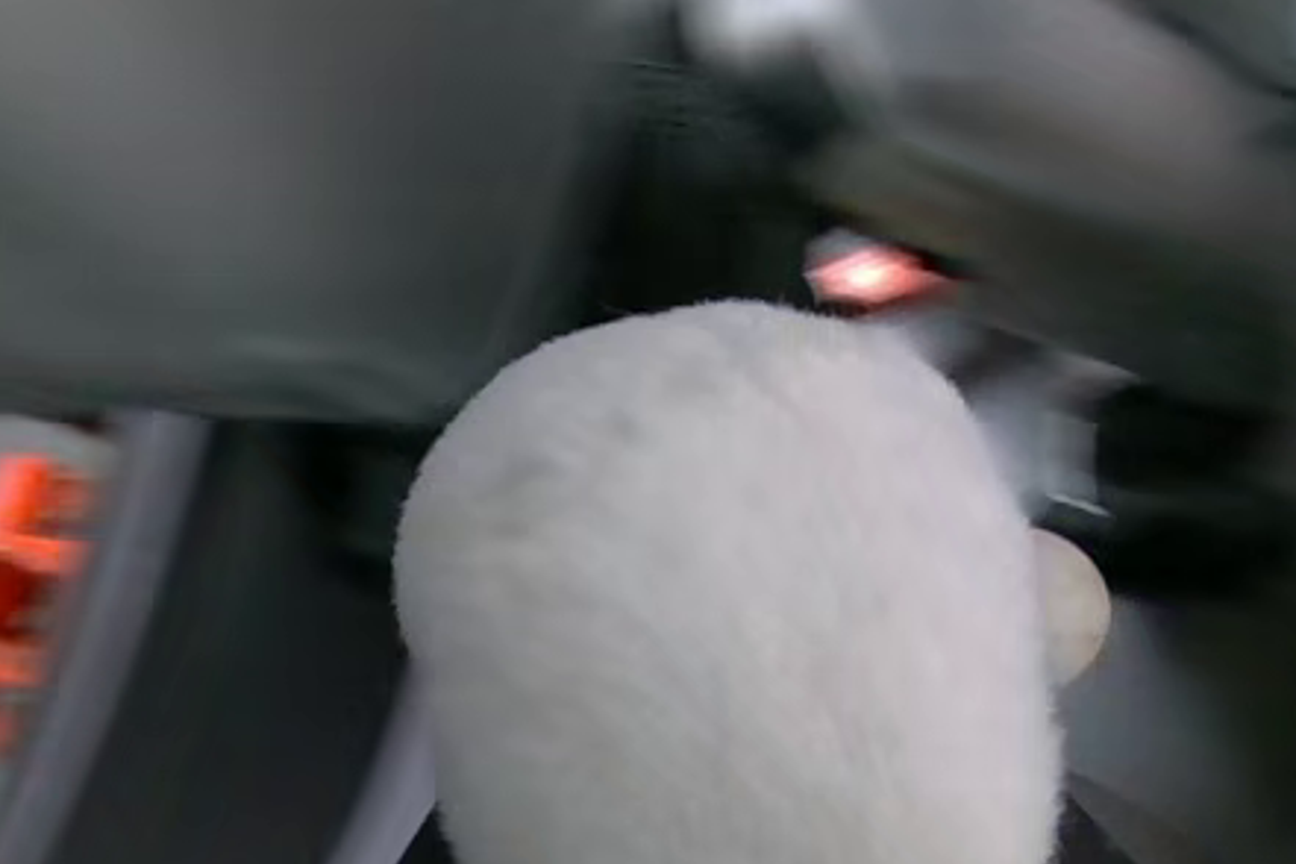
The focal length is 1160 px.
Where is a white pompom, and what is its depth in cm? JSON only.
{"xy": [730, 683], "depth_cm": 5.8}
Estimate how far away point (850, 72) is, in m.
0.27
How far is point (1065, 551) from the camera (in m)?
0.09
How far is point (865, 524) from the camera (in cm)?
6.1
